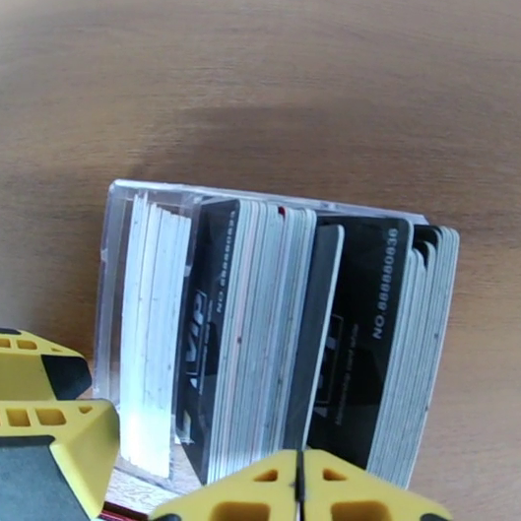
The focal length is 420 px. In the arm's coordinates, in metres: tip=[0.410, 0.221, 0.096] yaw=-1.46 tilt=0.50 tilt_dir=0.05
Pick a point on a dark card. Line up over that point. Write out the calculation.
Dark card: at (316, 336)
Where the gripper would land: (320, 433)
Offset right in the picture ≈ -0.001 m
Offset up in the picture ≈ 0.026 m
Picture right, in the arm's axes = (cos(yaw), sin(yaw)) = (cos(-1.46), sin(-1.46)) = (0.111, -0.994)
Picture up, in the arm's axes = (-sin(yaw), cos(yaw)) = (0.994, 0.111)
Move = offset right × picture right + offset up × picture up = -0.001 × (0.111, -0.994) + 0.026 × (0.994, 0.111) = (0.026, 0.004) m
Target = tip + move = (0.410, 0.221) + (0.026, 0.004) = (0.436, 0.225) m
Distance to move = √(0.026² + 0.004²) = 0.026 m
Lined up already (within 0.02 m)? 0.026 ≥ 0.02, so no
